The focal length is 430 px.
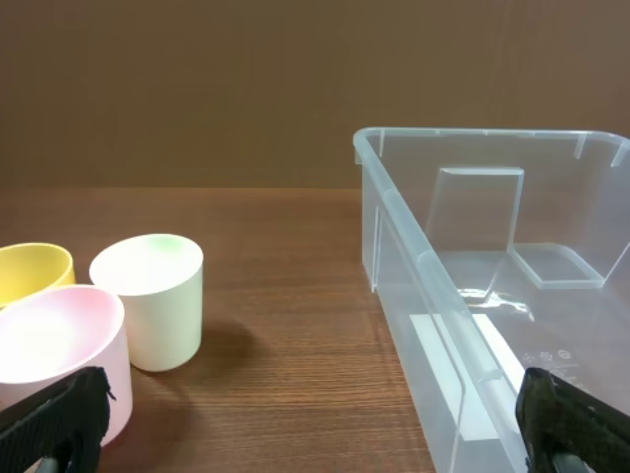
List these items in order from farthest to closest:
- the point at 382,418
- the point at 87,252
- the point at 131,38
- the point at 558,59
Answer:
the point at 558,59 > the point at 131,38 > the point at 87,252 > the point at 382,418

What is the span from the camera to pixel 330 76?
21.64 inches

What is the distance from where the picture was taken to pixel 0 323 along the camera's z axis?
24.3cm

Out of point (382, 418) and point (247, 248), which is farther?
point (247, 248)

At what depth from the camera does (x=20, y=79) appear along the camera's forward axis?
0.531 metres

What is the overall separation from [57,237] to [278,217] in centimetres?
25.9

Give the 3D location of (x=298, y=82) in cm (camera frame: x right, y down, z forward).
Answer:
(-2.1, -19.9, 55.1)

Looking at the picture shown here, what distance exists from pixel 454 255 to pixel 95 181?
0.496m

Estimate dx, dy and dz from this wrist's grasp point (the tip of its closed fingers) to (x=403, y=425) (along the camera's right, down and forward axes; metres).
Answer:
(0.061, 0.093, 0.191)

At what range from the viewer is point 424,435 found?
274mm

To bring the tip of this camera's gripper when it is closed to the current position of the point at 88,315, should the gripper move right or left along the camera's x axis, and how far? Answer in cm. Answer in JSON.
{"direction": "left", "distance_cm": 14.7}

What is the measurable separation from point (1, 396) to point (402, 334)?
0.817 ft

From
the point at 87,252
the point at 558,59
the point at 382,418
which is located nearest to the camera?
the point at 382,418

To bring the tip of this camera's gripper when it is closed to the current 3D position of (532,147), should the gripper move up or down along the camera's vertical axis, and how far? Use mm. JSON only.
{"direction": "up", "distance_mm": 124}

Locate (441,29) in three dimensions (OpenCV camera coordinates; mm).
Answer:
(158, -257, 528)

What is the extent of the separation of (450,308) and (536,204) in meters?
0.334

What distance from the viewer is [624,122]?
605 millimetres

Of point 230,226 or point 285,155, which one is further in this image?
point 285,155

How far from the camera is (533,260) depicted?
463 millimetres

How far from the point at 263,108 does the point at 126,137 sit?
190 millimetres

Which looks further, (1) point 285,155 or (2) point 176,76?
(1) point 285,155

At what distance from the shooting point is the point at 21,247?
12.37 inches

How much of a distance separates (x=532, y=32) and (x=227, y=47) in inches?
15.10

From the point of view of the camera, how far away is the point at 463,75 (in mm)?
558

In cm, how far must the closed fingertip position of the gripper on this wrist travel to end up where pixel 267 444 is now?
20.4

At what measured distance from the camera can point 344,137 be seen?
592 mm

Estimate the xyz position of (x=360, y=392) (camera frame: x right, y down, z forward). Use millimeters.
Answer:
(33, 113, 309)
